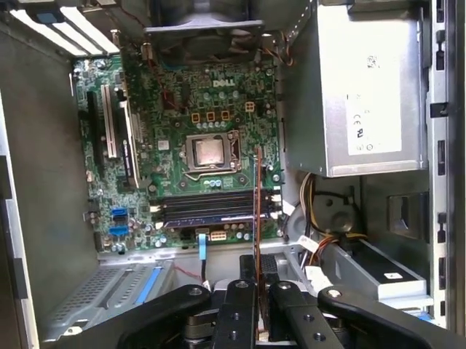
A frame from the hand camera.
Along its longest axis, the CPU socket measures 66 mm.
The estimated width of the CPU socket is 46 mm.
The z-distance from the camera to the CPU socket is 358 mm.
